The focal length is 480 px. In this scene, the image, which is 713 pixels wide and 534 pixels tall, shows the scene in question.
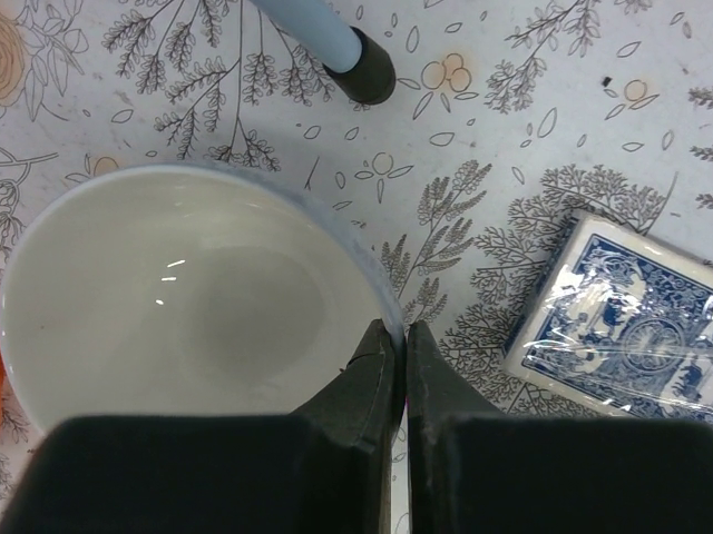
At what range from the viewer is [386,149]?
18.3cm

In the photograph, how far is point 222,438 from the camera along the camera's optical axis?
3.4cm

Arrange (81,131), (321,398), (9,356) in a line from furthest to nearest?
(81,131) > (9,356) > (321,398)

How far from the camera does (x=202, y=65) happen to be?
0.618ft

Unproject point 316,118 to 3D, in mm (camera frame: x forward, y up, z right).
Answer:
(185, 56, -14)

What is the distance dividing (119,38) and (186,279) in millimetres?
98

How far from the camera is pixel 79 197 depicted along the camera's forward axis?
0.426 ft

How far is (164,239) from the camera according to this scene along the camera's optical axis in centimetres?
16.2

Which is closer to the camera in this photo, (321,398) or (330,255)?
(321,398)

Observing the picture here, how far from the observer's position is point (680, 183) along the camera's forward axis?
16.6cm

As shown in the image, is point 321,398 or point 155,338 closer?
point 321,398

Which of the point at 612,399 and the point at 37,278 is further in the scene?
the point at 612,399

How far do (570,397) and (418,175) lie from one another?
102 millimetres

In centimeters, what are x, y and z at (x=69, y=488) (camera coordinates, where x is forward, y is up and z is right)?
(3.3, -1.5, -1.9)

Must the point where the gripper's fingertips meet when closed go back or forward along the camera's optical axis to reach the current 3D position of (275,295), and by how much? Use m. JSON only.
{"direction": "forward", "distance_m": 0.026}

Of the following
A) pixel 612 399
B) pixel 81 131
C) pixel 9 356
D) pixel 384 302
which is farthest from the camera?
pixel 81 131

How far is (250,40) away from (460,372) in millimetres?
153

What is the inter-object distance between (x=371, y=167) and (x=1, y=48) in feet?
0.50

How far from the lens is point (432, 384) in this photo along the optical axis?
9.1 centimetres

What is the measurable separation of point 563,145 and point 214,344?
0.15 meters

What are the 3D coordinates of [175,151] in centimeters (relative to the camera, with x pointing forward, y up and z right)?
(19.8, 4.6, -7.1)

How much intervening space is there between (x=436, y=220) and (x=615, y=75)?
0.269 ft

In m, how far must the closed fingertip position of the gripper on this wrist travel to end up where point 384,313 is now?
0.02

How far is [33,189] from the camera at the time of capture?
0.21m

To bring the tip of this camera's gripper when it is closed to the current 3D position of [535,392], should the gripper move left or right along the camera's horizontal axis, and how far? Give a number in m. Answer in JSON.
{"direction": "right", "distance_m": 0.061}

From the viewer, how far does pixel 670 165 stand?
165 mm

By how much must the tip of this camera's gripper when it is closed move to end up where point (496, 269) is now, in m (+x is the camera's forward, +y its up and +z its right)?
(0.037, 0.019, 0.041)
